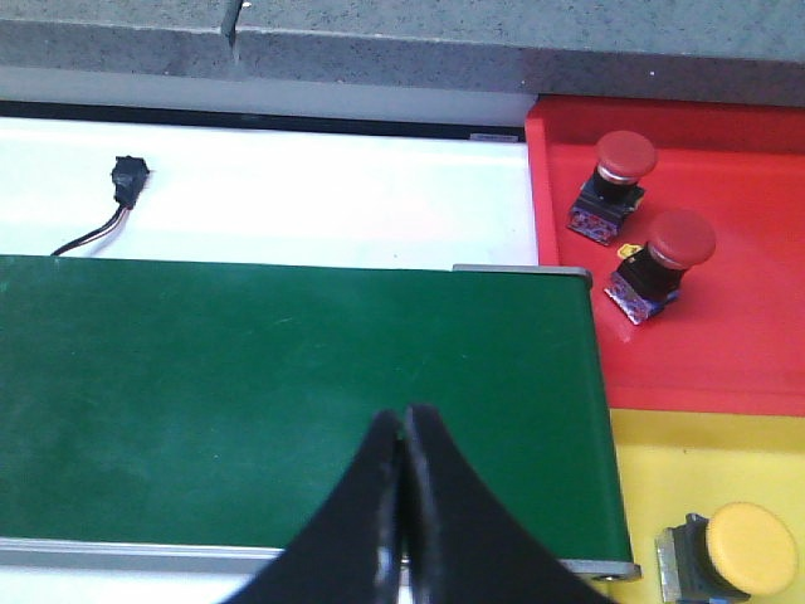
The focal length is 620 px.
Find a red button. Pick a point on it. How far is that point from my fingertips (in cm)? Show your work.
Where the fingertips would meet: pixel (414, 457), depth ≈ 11.7 cm
Red button: pixel (627, 154), depth ≈ 38.5 cm
Ahead = object depth - fingertip depth = 38.5 - 11.7 = 26.8 cm
Right of the fingertips ≈ 13.8 cm
Down from the fingertips ≈ -11.4 cm
Total distance = √(ahead² + right² + down²) = √(26.8² + 13.8² + (-11.4)²) = 32.2 cm
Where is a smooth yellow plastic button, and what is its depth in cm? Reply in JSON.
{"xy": [750, 544], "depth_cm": 26.5}
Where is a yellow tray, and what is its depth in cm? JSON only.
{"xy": [686, 462], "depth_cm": 36.1}
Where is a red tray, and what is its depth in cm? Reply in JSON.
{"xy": [722, 351], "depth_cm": 39.7}
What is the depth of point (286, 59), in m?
0.43
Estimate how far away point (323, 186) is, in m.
0.47
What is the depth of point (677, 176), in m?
0.48
